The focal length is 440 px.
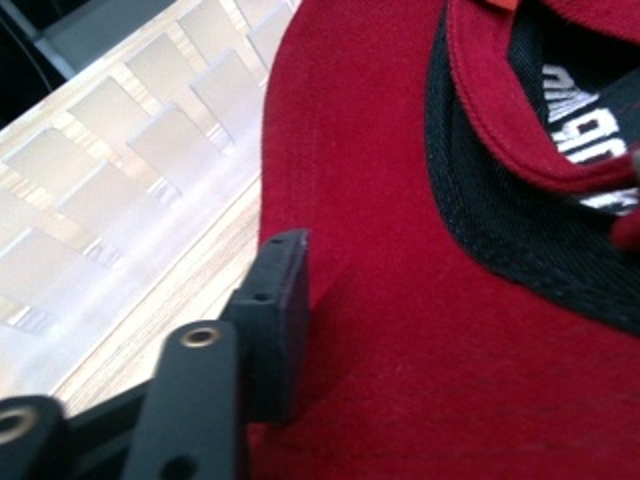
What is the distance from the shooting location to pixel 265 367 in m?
0.077

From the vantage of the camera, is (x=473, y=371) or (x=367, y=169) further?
(x=367, y=169)

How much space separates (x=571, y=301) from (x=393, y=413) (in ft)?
0.142

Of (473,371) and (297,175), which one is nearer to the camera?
(473,371)

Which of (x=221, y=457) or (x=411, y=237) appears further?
(x=411, y=237)

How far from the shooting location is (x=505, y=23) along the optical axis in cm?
15.6

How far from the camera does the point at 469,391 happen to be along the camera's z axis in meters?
0.081

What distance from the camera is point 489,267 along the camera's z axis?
10.5 cm

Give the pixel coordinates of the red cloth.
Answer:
(485,401)

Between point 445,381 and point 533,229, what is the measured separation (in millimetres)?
43

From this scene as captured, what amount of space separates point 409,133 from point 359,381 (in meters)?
0.097

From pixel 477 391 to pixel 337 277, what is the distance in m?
0.063

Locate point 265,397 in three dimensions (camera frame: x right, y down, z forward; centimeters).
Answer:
(-1.0, 2.8, 7.8)

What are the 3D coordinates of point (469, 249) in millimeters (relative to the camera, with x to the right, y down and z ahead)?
(39, 2, 113)

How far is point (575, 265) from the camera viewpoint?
3.54 inches

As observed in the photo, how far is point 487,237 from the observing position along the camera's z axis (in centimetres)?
10.9

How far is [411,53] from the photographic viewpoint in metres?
0.167

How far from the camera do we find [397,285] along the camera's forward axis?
0.117 m
